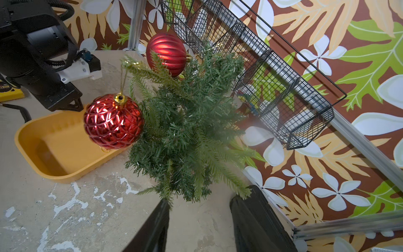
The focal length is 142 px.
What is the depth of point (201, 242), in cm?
41.0
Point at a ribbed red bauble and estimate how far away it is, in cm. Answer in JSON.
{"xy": [167, 53], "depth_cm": 18.5}
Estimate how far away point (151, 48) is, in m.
0.186
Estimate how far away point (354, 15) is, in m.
0.335
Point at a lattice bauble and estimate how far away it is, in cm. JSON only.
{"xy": [113, 122], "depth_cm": 13.2}
